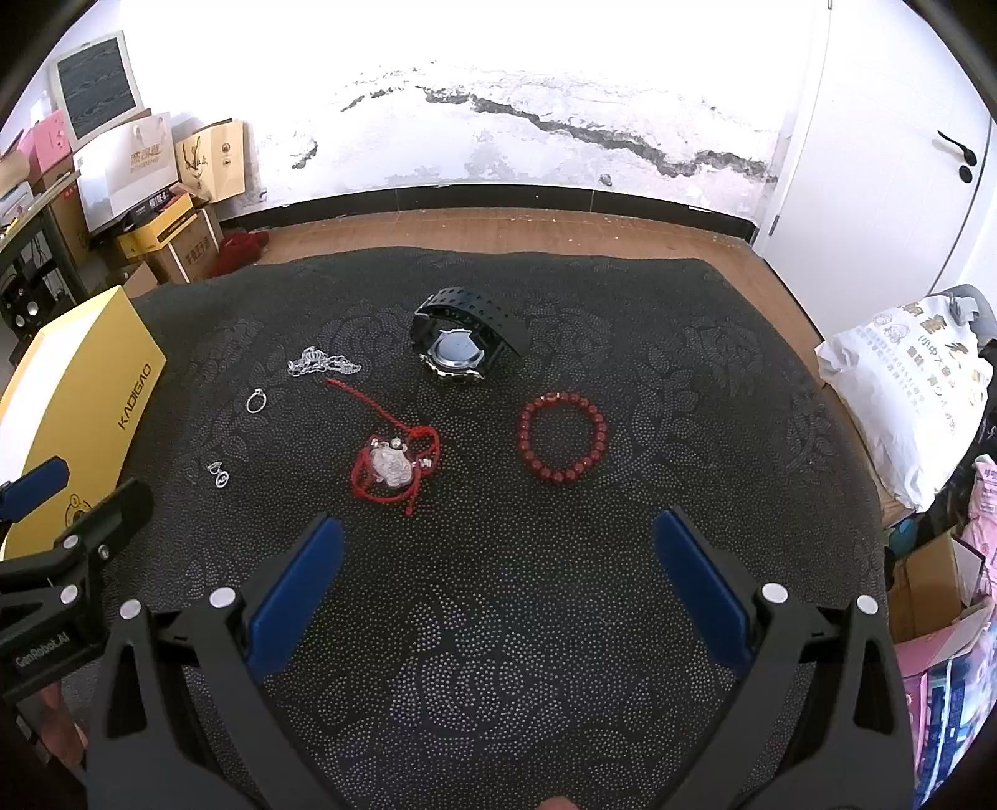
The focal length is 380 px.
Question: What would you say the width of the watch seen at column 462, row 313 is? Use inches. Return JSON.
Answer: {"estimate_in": 2.4}

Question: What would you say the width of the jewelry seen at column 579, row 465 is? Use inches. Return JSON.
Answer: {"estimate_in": 2.3}

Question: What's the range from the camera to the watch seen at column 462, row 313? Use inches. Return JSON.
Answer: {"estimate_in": 9.2}

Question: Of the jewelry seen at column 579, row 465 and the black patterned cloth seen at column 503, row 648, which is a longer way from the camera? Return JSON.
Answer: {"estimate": "jewelry"}

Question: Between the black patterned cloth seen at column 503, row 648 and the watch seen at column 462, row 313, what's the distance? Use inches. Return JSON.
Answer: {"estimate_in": 7.7}

